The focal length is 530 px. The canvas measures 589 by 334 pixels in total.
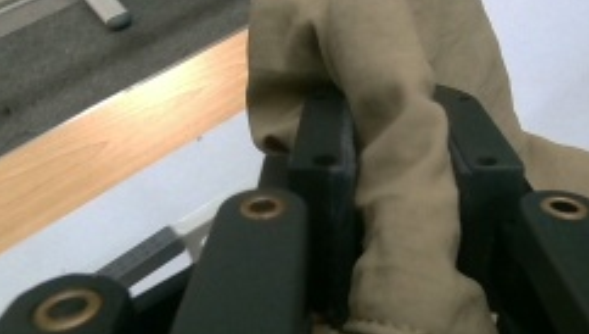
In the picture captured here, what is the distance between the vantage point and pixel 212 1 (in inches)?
63.12

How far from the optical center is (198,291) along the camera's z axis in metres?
0.064

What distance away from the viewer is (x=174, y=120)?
458mm

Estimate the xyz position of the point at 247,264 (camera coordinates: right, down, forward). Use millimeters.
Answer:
(-6, 12, 68)

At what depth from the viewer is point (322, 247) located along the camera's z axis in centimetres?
8.8

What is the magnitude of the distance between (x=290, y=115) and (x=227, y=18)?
4.895ft

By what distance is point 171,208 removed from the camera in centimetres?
38.1

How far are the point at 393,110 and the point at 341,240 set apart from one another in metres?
0.027

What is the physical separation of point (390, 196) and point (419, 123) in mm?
15

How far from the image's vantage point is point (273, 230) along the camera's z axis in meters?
0.075

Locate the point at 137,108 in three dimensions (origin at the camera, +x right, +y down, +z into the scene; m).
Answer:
(-0.133, -0.050, 0.469)

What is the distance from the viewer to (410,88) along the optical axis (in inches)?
3.85

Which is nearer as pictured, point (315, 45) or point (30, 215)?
point (315, 45)

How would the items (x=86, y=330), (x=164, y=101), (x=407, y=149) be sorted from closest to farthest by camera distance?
(x=86, y=330), (x=407, y=149), (x=164, y=101)

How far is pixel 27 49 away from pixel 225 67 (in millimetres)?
1217

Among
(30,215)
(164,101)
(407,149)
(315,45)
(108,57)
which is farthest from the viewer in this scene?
(108,57)

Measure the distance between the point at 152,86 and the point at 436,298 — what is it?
0.442 metres

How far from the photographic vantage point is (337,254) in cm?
8.8

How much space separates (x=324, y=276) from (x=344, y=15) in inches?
2.09

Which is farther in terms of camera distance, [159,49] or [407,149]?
[159,49]

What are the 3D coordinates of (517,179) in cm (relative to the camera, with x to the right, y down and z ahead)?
(3.7, 0.2, 8.5)

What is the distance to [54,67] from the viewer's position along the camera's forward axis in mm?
1455

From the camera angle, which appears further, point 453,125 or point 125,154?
point 125,154
